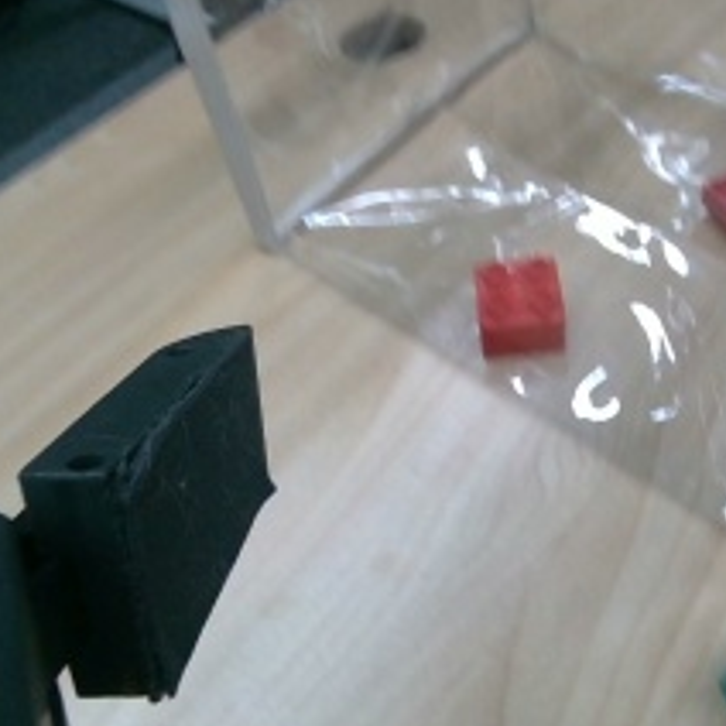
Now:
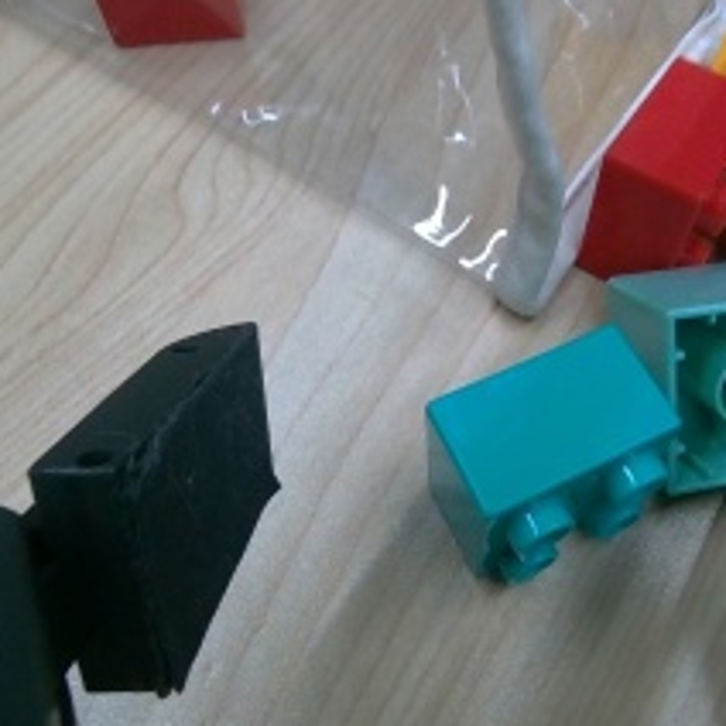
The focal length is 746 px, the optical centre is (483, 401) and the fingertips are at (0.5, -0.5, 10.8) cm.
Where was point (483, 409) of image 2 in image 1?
out of view
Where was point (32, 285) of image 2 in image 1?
[458, 533]
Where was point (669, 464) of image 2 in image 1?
out of view
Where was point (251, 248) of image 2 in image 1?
[589, 511]
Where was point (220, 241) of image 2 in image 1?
[568, 505]
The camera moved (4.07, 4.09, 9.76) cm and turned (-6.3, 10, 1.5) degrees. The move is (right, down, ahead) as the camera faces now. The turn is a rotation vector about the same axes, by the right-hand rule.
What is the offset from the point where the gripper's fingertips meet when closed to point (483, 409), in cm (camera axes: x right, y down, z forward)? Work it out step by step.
Same point in image 1: out of view, so can't triangulate
Estimated depth ≈ 10.5 cm
Right of the camera = (x - centre x) × depth / focal length = (483 - 483) × 10.5 / 746 = 0.0 cm
Down from the camera = (y - centre y) × depth / focal length = (409 - 401) × 10.5 / 746 = 0.1 cm
From the fingertips = (right, down, depth) - fingertips = (0.0, 0.1, 10.5) - (0.5, -0.5, 10.8) = (-0.5, 0.6, -0.3) cm
Would closing now pinch that exact spot? yes
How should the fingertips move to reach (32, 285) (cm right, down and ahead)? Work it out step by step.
Same point in image 1: (458, 533)
Lens distortion: small
Corrected for the turn = (458, 533) rotated by (6.3, -10, -1.5) degrees = (329, 454)
Disparity in x = 329 - 32 = 297 px
Pixels from centre = 329 - 483 = -154 px
Depth = (focal length × move right - pixels from centre × move ahead) / disparity = (746 × 4.07 - (-154) × 9.76) / 297 = (3036.22 - (-1503.04)) / 297 = 4539.26 / 297 = 15.3 cm
Right of the camera = (x - centre x) × depth / focal length = (32 - 483) × 15.3 / 746 = -9.2 cm
Down from the camera = (y - centre y) × depth / focal length = (285 - 401) × 15.3 / 746 = -2.4 cm
From the fingertips = (right, down, depth) - fingertips = (-9.2, -2.4, 15.3) - (0.5, -0.5, 10.8) = (-9.7, -1.9, 4.5) cm
Would closing now pinch that exact spot? no
